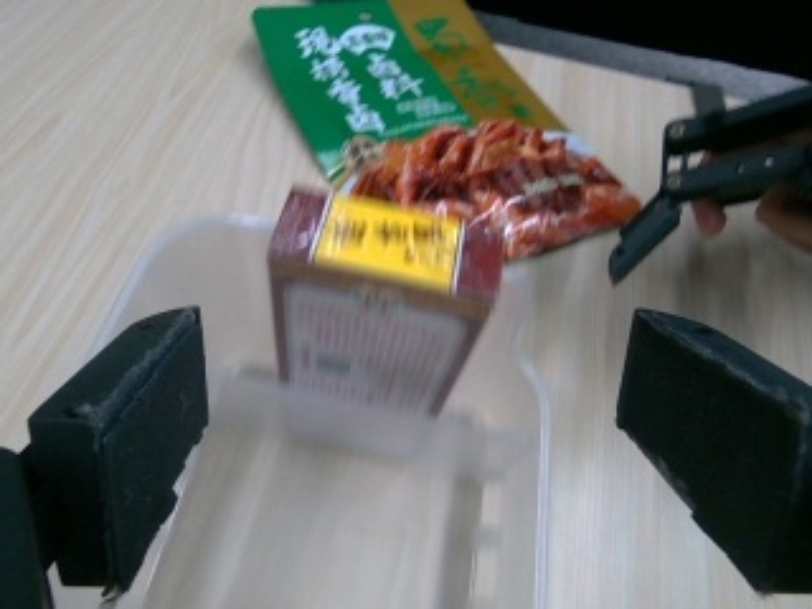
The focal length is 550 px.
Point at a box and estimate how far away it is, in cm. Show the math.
Pixel: (386, 272)
Endpoints: (270, 278), (479, 328)
Span in pixels = sqrt((479 - 270)^2 + (328 - 278)^2) = 215 px
Actual span: about 5.8 cm
Depth = focal length * actual span / span in pixels = 550 * 5.8 / 215 = 14.8 cm
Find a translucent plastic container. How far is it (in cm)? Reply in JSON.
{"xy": [359, 506], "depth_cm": 22.6}
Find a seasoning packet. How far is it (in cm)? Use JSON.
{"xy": [435, 133], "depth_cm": 33.2}
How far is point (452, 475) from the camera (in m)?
0.235
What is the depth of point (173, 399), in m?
0.080
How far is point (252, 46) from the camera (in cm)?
38.1
